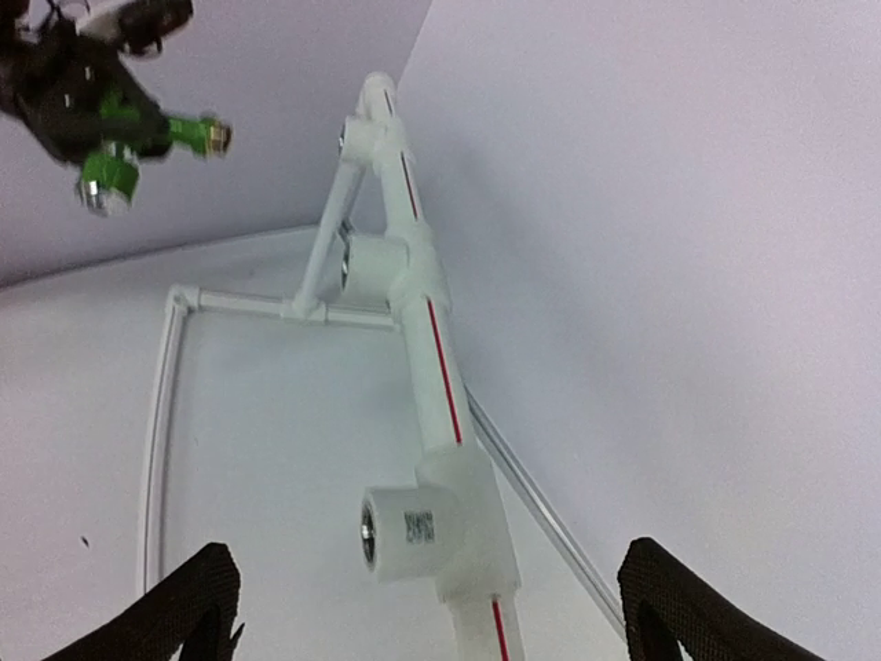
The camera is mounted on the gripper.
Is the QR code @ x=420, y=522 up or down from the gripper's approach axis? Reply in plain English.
To aim directly at the QR code @ x=420, y=522, the end effector must shift, in its own frame, down.
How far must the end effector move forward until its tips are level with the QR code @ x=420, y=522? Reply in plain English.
Along where the gripper points, the separation between its tips and the QR code @ x=420, y=522 is 0.056 metres.
